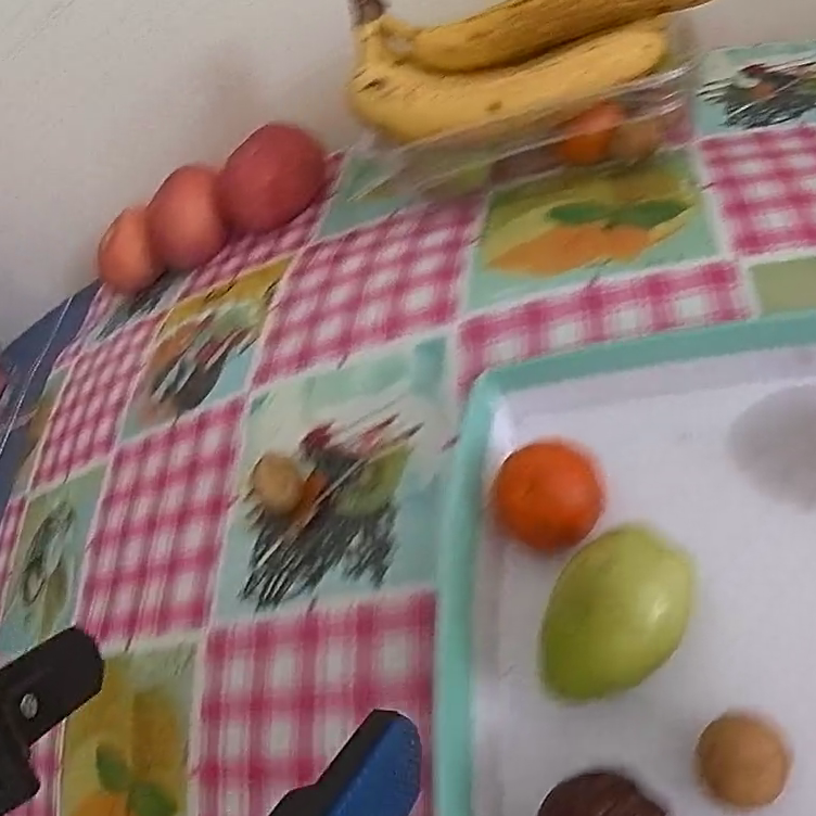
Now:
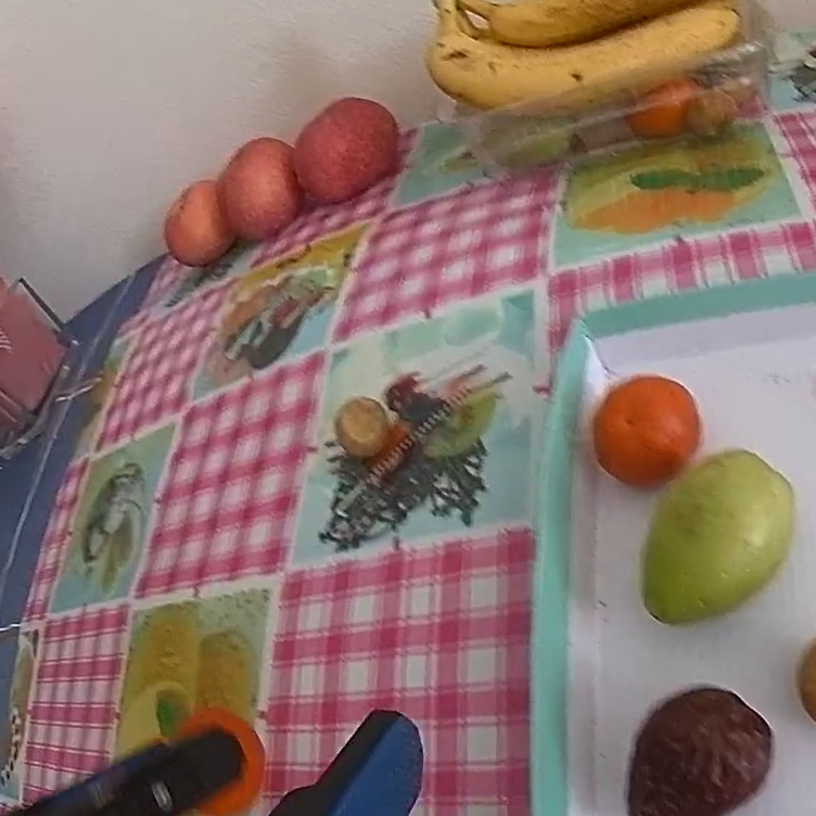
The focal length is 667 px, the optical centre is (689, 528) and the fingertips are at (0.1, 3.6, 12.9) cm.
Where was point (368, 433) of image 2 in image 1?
[283, 490]
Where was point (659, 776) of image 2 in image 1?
out of view
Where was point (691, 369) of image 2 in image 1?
[599, 424]
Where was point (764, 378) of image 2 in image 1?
[673, 433]
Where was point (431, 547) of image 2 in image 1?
[344, 608]
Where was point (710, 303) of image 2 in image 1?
[617, 357]
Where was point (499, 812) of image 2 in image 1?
out of view
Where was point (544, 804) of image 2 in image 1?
out of view
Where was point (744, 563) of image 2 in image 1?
[639, 645]
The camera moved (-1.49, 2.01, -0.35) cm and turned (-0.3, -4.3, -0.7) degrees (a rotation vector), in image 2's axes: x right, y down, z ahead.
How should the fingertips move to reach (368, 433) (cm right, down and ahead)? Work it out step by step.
Match in image 1: (283, 490)
Lens distortion: noticeable, but triangulation still works here
Without the rotation = (283, 490) rotated by (0.3, 4.3, 0.7) degrees = (349, 484)
Disparity in y = 484 - 433 = 51 px
Pixels from centre = 484 - 528 = -44 px
Depth = (focal length · move down - pixels from centre · move ahead) / disparity = (667 · 2.01 - (-44) · (-0.35)) / 51 = (1340.67 - 15.4) / 51 = 1325.27 / 51 = 26.0 cm
Right of the camera ≈ -13.8 cm
Down from the camera ≈ -4.1 cm
Offset = (right, down, depth) - fingertips = (-13.8, -4.1, 26.0) - (0.1, 3.6, 12.9) = (-13.9, -7.7, 13.1) cm
Between the fingers? no
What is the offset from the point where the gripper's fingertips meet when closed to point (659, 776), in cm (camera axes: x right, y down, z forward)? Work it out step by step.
Match in image 1: out of view, so can't triangulate
Estimated depth ≈ 15.7 cm
Right of the camera ≈ -0.7 cm
Down from the camera ≈ 6.1 cm
Offset = (right, down, depth) - fingertips = (-0.7, 6.1, 15.7) - (0.1, 3.6, 12.9) = (-0.8, 2.5, 2.8) cm
Between the fingers? no
